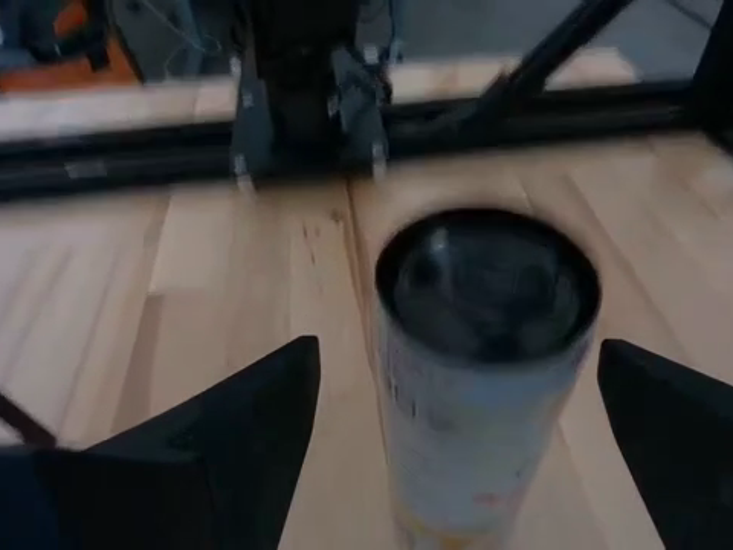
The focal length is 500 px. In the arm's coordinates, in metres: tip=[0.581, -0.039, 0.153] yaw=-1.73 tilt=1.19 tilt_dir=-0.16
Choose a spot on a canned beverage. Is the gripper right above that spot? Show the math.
Canned beverage: at (480, 367)
Spot straight below the gripper: (473, 366)
Gap right in the picture: about 0.001 m
Gap up in the picture: about -0.003 m
Picture right, in the arm's axes = (cos(yaw), sin(yaw)) = (cos(-1.73), sin(-1.73)) = (-0.159, -0.987)
Picture up, in the arm's axes = (-sin(yaw), cos(yaw)) = (0.987, -0.159)
Move = gap right * picture right + gap up * picture up = 0.001 * (-0.159, -0.987) + (-0.003) * (0.987, -0.159) = (-0.003, -0.001) m
Goal = tip + move = (0.581, -0.039) + (-0.003, -0.001) = (0.578, -0.040) m
Length of the move = sqrt((-0.003)^2 + (-0.001)^2) = 0.003 m
Lined up (within 0.02 m)? 0.003 < 0.02, so yes
